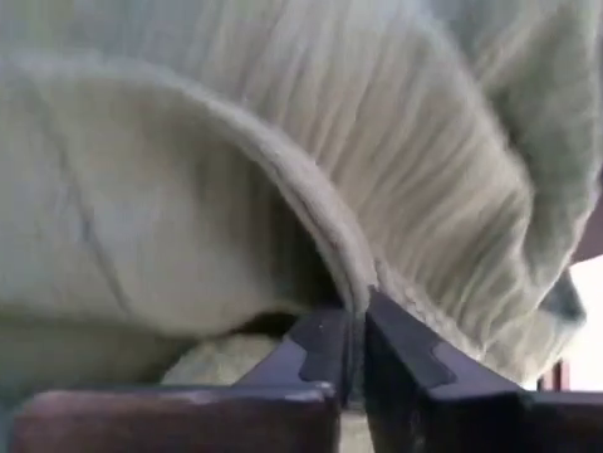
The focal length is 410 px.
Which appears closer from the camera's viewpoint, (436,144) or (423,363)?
(423,363)

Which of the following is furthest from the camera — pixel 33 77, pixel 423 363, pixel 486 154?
pixel 486 154

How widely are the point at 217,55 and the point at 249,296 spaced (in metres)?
0.06

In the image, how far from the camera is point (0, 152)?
0.10 m

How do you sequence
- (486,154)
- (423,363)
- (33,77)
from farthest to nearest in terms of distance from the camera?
(486,154)
(33,77)
(423,363)

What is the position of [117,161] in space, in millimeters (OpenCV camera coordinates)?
(-47, -16, 102)

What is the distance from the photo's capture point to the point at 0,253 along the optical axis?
0.338 feet

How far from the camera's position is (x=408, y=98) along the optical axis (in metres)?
0.11

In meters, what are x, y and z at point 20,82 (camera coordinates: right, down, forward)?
(-0.068, -0.035, 0.098)

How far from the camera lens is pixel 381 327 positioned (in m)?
0.08

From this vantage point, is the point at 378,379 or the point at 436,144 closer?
the point at 378,379

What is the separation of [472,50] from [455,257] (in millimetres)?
62

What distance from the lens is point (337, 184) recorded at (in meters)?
0.11

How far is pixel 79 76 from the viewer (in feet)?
0.32

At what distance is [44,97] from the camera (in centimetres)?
9.8

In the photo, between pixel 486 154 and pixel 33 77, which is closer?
pixel 33 77

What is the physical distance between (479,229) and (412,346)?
2.75 inches

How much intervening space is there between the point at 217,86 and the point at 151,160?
0.083ft

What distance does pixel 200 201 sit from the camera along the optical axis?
10.6 centimetres

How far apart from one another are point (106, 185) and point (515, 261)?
122 mm

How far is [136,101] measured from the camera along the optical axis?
99 millimetres

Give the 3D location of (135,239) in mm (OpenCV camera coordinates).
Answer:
(-43, 3, 104)
